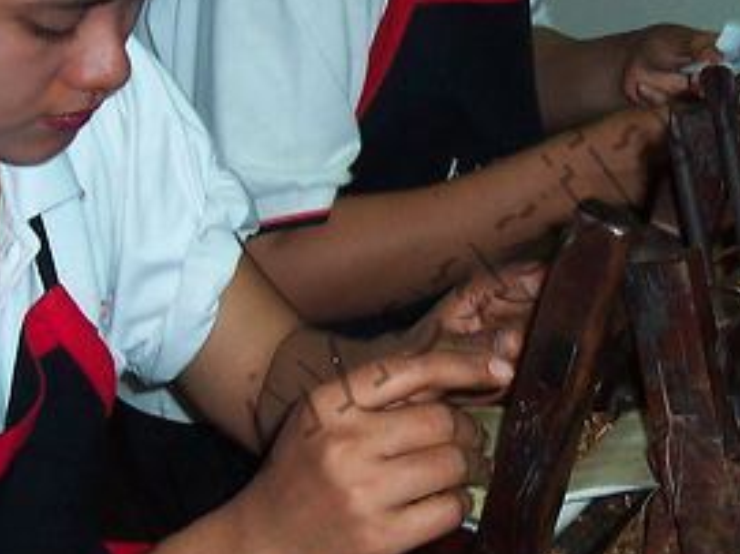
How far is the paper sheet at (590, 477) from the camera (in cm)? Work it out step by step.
Endpoints: (472, 486), (654, 486)
Actual size ~ 15.8 cm
Apparent size = 654 - 472 = 182 px
Focal length ~ 2090 px
Distance from the camera = focal length * actual size / apparent size = 2090 * 15.8 / 182 = 181.4 cm
